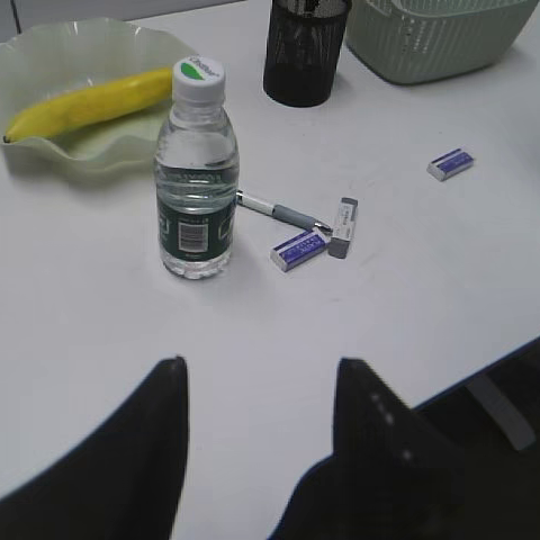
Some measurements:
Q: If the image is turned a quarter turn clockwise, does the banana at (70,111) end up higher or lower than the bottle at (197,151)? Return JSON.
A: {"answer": "higher"}
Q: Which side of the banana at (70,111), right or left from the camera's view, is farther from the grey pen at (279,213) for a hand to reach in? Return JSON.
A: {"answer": "left"}
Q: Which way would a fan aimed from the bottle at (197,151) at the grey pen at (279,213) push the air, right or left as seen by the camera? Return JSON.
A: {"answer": "right"}
